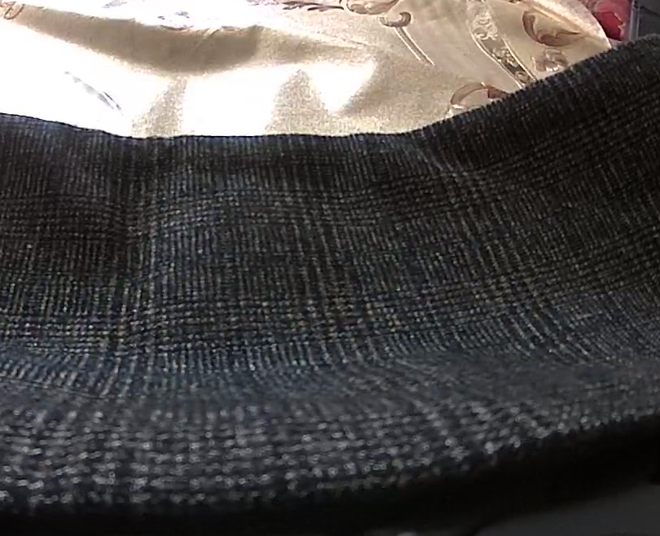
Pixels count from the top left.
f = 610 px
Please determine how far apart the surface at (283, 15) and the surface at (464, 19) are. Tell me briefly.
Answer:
Roughly 11.8 centimeters in a straight line.
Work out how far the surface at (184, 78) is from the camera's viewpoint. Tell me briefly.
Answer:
I'd estimate 26.9 centimeters.
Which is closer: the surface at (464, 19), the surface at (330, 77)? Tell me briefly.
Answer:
the surface at (330, 77)
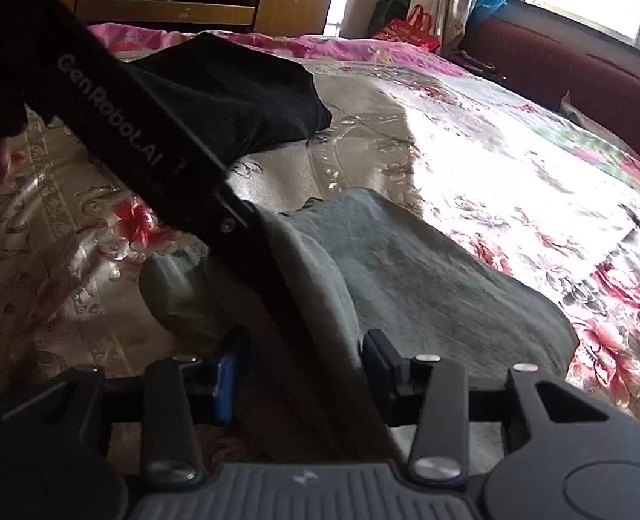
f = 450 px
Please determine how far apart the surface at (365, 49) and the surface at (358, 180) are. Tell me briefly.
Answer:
Roughly 87.1 centimeters in a straight line.
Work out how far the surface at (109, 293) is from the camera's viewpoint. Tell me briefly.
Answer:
I'd estimate 24.0 centimeters.
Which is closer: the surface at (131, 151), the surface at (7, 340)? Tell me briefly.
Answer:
the surface at (131, 151)
